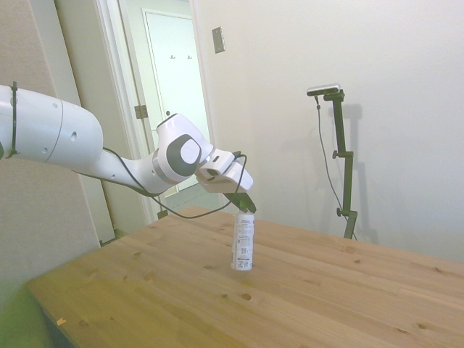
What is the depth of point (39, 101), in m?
0.43
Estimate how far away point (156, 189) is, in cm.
67.9
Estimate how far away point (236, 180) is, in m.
0.69
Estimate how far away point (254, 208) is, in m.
0.82
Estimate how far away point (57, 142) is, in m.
0.45
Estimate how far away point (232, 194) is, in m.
0.82
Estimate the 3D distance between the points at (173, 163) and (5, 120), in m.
0.29
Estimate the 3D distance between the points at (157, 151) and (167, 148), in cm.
3.6
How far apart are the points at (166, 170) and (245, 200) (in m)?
0.26
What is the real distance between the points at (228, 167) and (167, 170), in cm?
15.6
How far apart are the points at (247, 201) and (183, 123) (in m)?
0.28
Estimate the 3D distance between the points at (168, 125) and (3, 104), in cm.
32.2
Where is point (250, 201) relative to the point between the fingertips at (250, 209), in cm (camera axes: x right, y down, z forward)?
-0.2, -2.8, -3.0
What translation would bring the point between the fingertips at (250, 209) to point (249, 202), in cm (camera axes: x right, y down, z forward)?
-0.6, -2.5, -3.4
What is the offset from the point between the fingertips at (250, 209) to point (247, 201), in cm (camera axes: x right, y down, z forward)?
-1.1, -2.7, -3.8
